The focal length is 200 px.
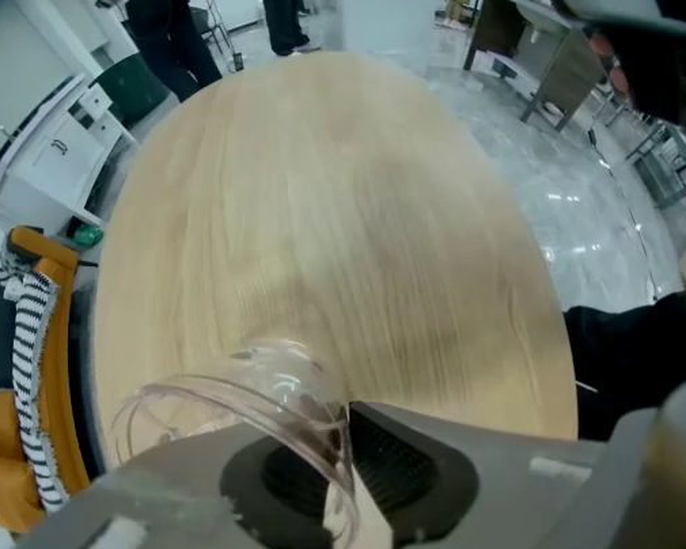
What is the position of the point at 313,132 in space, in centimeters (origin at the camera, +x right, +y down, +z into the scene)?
(-3.2, -16.0, 20.7)

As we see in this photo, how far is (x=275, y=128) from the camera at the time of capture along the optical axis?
215mm

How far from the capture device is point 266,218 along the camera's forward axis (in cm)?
17.5

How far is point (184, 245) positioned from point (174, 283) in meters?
0.040

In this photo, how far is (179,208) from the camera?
0.190 metres

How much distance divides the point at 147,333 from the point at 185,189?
166 mm

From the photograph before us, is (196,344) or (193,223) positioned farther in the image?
(193,223)

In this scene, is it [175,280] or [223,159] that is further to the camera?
[223,159]

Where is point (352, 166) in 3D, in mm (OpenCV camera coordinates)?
(9, -104, 187)

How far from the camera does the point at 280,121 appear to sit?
0.717ft

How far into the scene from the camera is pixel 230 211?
0.595 feet

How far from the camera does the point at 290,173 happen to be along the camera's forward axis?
19.0 cm

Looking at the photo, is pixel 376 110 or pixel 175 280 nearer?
pixel 175 280

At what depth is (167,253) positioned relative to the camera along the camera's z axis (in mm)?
173

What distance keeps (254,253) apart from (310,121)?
17.3 cm

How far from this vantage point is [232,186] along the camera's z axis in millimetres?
191

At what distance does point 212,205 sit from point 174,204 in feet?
0.203
